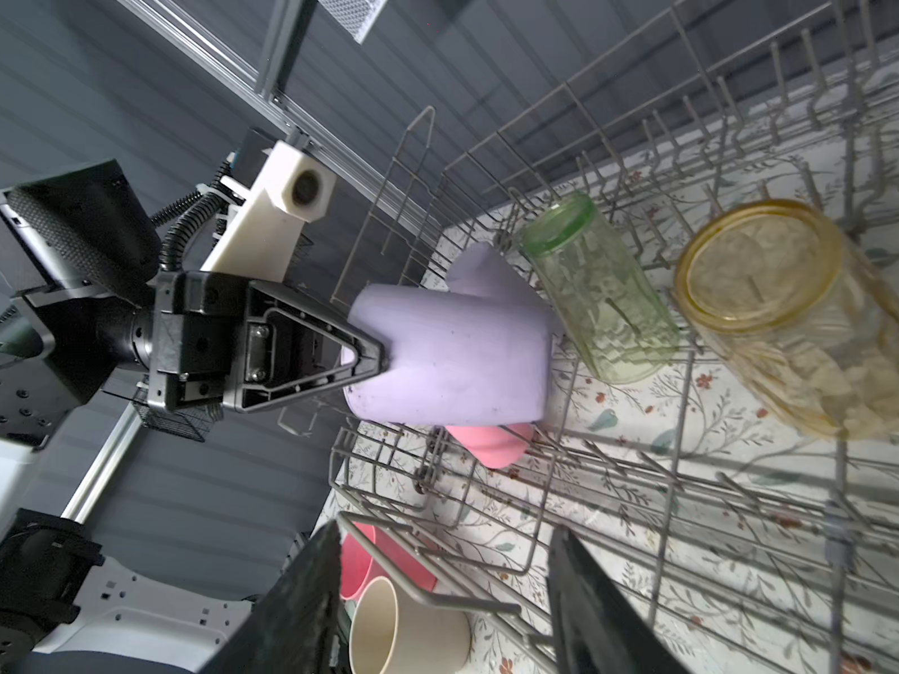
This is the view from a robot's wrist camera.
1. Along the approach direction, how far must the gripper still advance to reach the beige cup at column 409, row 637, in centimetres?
12.4
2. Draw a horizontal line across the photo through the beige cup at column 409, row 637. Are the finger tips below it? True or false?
false
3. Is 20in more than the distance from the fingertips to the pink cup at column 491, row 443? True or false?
true
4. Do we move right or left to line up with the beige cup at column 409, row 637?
left
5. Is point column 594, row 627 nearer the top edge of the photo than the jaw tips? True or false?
false
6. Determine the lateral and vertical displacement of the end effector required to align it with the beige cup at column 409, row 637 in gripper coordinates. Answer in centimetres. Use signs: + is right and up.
-3.5, -28.9
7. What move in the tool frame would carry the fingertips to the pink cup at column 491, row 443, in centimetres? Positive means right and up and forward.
4.1, -17.2, 22.6
